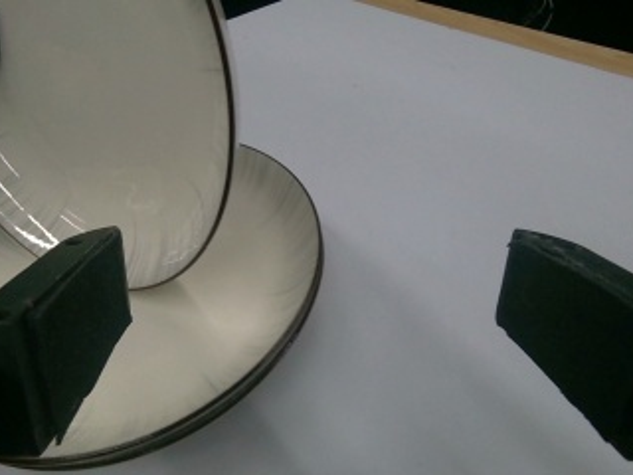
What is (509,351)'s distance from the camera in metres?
0.19

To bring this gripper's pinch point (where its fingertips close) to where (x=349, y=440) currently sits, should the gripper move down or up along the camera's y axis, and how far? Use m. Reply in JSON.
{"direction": "down", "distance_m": 0.071}

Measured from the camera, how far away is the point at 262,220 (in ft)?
0.72

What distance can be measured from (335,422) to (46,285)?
0.437ft

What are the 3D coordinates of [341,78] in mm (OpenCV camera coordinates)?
(21, -137, 372)

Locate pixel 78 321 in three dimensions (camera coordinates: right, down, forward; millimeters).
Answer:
(-41, 14, 70)

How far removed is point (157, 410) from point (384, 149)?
21.5cm

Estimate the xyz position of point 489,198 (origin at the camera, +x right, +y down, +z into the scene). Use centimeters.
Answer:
(10.0, -2.3, 26.0)

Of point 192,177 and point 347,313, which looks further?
point 347,313

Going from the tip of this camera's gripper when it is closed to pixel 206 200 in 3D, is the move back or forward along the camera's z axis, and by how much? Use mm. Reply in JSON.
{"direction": "forward", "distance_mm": 46}

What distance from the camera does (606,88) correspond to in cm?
34.5

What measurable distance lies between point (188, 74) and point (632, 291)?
138mm

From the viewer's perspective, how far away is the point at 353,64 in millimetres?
392

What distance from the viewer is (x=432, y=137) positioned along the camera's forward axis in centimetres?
30.6

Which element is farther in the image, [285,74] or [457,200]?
[285,74]

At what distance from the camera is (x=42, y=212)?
207 mm

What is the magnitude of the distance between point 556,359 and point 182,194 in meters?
0.14

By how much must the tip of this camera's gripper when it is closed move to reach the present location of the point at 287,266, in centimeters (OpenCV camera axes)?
(-1.2, 0.7, 8.3)

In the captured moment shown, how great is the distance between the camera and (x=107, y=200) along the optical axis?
0.19 m

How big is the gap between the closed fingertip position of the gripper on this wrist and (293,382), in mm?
88

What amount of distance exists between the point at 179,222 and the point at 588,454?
0.17 meters

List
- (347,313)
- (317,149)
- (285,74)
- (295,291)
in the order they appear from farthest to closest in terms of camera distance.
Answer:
1. (285,74)
2. (317,149)
3. (347,313)
4. (295,291)

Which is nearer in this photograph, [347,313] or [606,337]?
[606,337]

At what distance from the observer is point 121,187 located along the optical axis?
0.19 metres

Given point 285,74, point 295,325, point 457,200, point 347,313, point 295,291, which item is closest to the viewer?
point 295,325

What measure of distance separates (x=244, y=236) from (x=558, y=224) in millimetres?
169

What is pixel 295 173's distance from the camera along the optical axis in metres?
0.28
